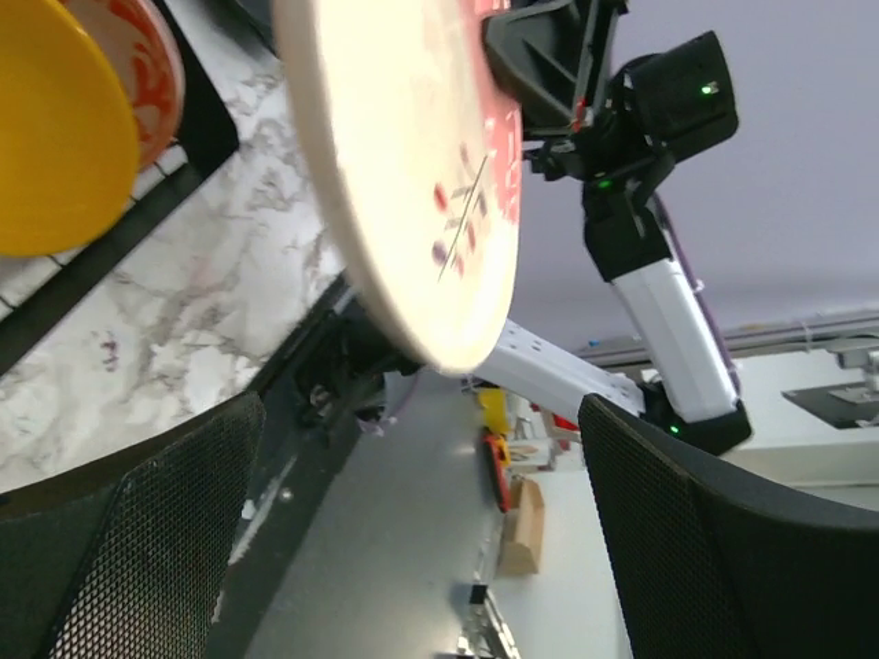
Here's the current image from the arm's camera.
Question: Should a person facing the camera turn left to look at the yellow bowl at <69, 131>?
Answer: No

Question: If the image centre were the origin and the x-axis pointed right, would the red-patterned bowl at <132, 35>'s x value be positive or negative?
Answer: Negative

